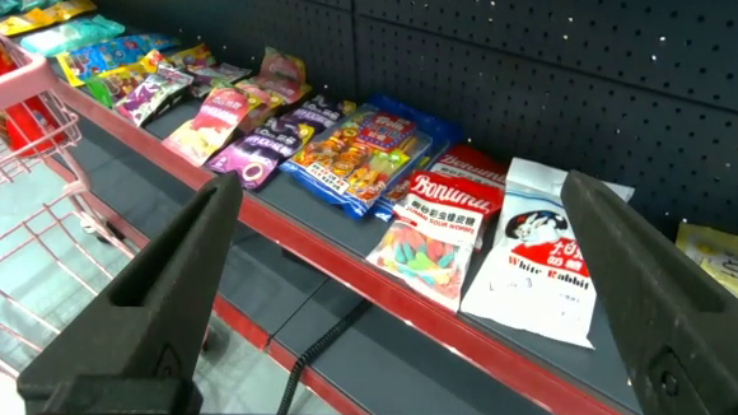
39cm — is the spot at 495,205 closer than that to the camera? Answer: No
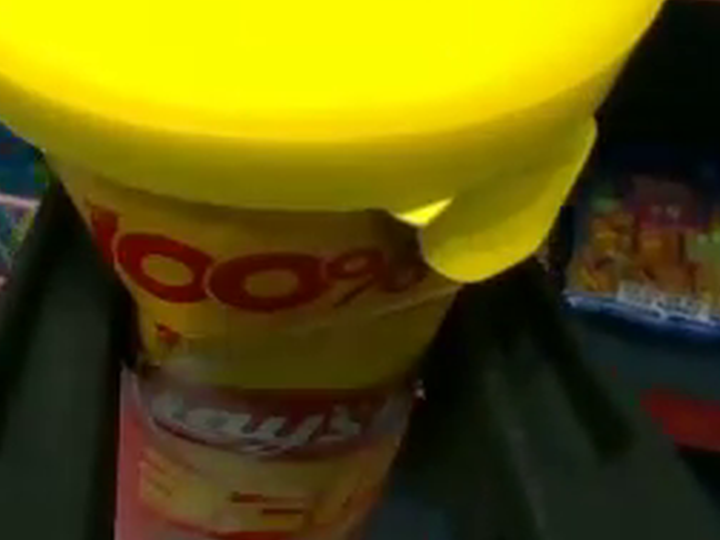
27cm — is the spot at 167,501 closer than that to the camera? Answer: Yes
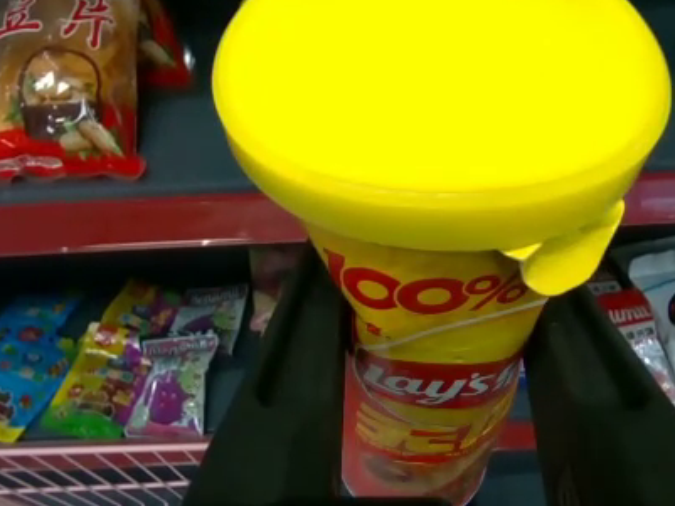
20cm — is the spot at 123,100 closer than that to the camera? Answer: No
